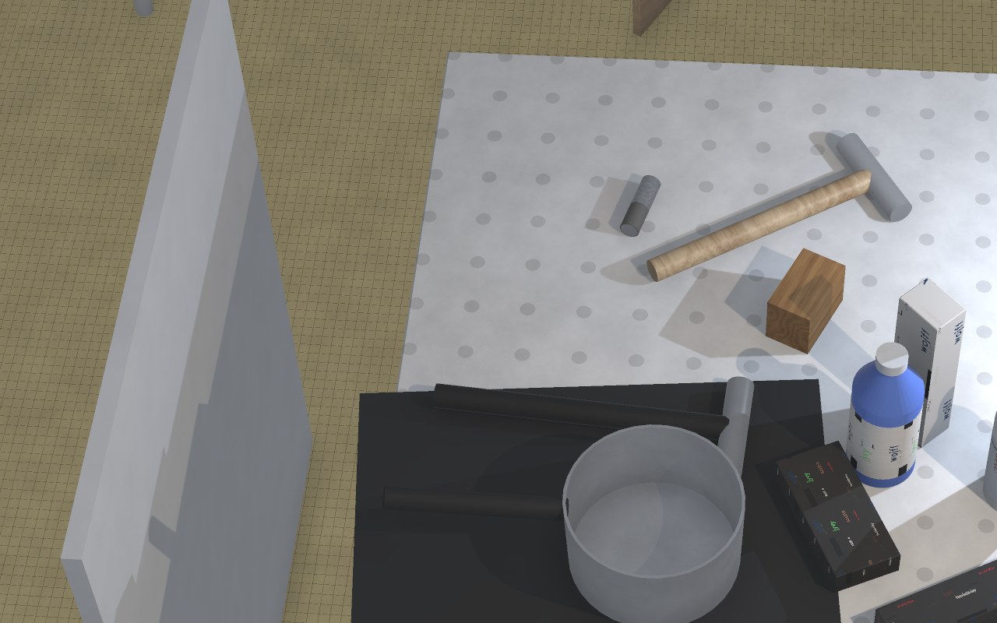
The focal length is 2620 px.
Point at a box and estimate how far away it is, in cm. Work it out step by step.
Pixel: (836, 516)
Edges: (804, 451), (870, 579)
Size in the image = sqrt((870 - 804)**2 + (579 - 451)**2) = 144 px
Real size ~ 14.5 cm
Depth = focal length * real size / size in the image = 2620 * 14.5 / 144 = 263.8 cm
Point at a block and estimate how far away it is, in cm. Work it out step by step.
Pixel: (804, 300)
Edges: (779, 341), (831, 259)
Size in the image = sqrt((831 - 779)**2 + (341 - 259)**2) = 97 px
Real size ~ 9.8 cm
Depth = focal length * real size / size in the image = 2620 * 9.8 / 97 = 264.7 cm
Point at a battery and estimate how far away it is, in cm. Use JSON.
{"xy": [640, 205], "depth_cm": 274.5}
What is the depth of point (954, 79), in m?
2.855
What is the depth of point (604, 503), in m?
2.543
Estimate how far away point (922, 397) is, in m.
2.458
